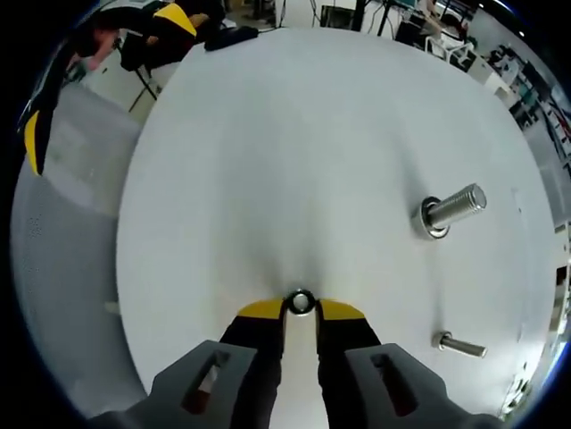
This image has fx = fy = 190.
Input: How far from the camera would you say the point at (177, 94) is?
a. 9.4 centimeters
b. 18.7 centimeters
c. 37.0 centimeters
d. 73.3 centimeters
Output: b
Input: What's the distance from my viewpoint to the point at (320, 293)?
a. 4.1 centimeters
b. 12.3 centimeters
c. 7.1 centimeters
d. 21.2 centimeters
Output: b
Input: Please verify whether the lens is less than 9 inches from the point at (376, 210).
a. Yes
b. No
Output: a
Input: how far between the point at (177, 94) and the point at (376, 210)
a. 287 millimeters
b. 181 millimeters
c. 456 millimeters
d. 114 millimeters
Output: a
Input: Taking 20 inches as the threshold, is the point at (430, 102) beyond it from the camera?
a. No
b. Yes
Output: a
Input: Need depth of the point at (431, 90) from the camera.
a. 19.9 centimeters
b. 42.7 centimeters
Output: a
